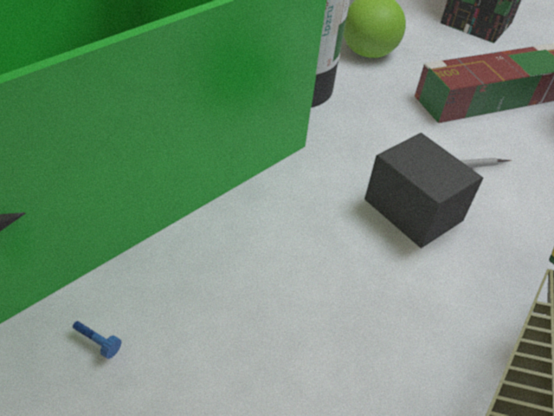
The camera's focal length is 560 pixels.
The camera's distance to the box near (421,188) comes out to 42.0 centimeters.
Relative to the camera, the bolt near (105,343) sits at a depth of 35.6 centimeters.
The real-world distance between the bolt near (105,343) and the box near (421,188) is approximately 24.9 centimeters.
